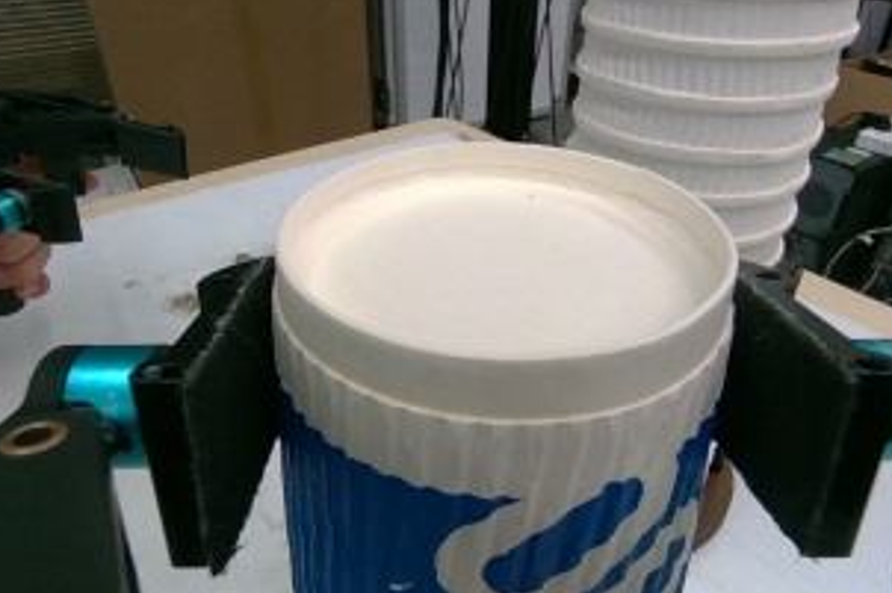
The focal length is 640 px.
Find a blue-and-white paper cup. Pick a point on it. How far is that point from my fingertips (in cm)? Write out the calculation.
Where the fingertips would meet: at (487, 384), depth ~ 11.2 cm
Blue-and-white paper cup: at (503, 272), depth ~ 8.4 cm
Forward = object depth - fingertip depth = 8.4 - 11.2 = -2.8 cm
Right of the fingertips ~ 0.0 cm
Down from the fingertips ~ -1.7 cm
Total distance = sqrt(forward**2 + right**2 + down**2) = sqrt((-2.8)**2 + 0.0**2 + (-1.7)**2) = 3.3 cm
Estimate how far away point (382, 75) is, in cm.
204.9
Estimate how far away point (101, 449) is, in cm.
6.7
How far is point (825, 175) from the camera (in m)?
1.39
